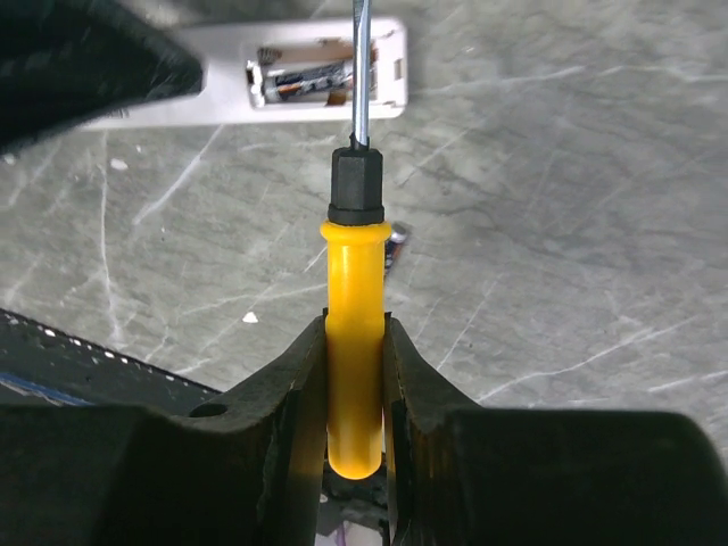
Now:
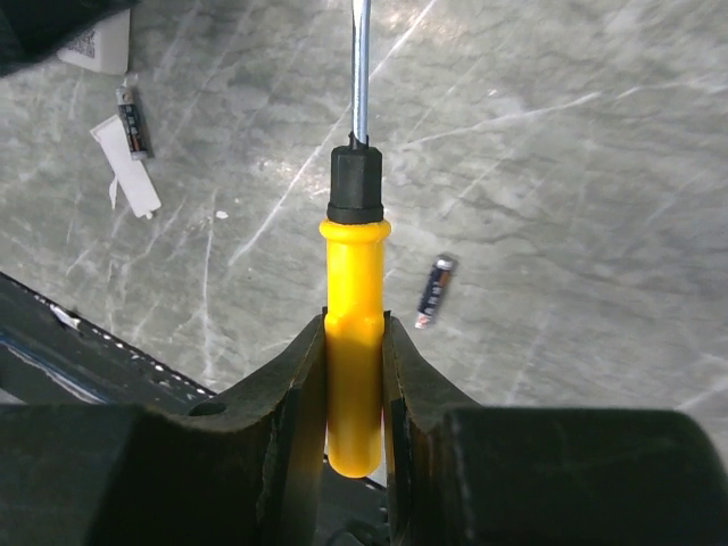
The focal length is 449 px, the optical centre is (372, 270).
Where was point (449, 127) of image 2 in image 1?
[415, 86]
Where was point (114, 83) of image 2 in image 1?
out of view
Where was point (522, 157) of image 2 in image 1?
[492, 129]
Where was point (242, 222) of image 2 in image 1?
[149, 175]
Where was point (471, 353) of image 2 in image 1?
[416, 316]
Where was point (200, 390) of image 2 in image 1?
[109, 354]
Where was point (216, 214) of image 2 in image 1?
[110, 163]
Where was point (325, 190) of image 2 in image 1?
[259, 145]
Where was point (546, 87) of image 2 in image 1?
[529, 52]
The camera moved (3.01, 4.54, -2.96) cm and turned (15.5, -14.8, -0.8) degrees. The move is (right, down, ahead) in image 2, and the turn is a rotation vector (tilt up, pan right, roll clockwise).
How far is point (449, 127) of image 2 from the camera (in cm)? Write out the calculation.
Match in image 1: (415, 86)
Lens distortion: small
With the camera's turn undone = (415, 86) rotated by (-15.5, 14.8, 0.8) degrees = (533, 212)
Shift in y = 212 - 127 = 85 px
Pixels from centre = 212 - 270 = -58 px
Depth = (focal length * move down - pixels from centre * move ahead) / shift = (449 * 4.54 - (-58) * (-2.96)) / 85 = (2038.46 - 171.68) / 85 = 1866.78 / 85 = 22.0 cm
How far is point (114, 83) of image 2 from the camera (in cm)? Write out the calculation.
Match in image 1: out of view, so can't triangulate
Depth ≈ 27.6 cm
